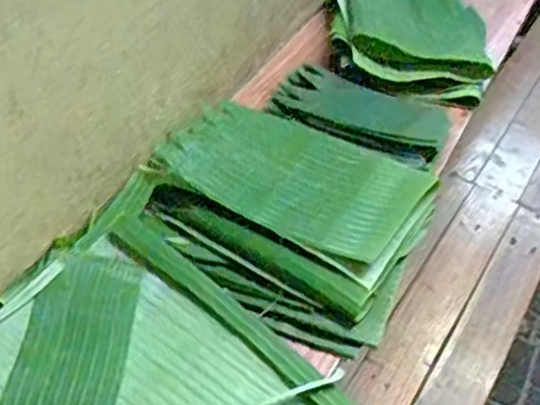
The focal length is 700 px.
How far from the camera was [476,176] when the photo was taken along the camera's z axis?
140.8 centimetres

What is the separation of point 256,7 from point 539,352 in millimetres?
1136

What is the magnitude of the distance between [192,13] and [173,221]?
246mm

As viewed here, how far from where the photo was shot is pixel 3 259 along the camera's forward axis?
25.54 inches

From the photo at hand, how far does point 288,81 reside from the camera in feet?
3.227

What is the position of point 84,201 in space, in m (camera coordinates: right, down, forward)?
(-0.198, -0.002, 0.744)

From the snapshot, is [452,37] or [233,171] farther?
[452,37]

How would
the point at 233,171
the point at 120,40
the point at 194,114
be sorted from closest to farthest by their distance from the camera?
the point at 120,40, the point at 233,171, the point at 194,114

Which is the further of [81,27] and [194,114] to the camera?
[194,114]

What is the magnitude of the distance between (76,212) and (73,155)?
68 millimetres

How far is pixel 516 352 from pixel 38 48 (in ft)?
4.516

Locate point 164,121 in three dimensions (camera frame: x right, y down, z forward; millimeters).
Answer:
(-127, -96, 838)

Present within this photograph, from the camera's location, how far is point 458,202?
1.333 meters

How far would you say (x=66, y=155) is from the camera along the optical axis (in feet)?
2.256

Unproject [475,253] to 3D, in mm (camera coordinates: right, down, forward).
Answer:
(362, 90, 1254)

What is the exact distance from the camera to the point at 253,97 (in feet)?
3.204

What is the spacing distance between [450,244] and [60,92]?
2.708 feet

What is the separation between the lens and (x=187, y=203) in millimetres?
779

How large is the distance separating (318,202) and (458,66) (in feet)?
1.151

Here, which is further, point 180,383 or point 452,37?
point 452,37

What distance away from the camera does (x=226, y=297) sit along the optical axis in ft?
2.344

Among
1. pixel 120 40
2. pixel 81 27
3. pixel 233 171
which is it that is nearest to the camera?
pixel 81 27

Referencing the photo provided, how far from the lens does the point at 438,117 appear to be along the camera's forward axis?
38.93 inches
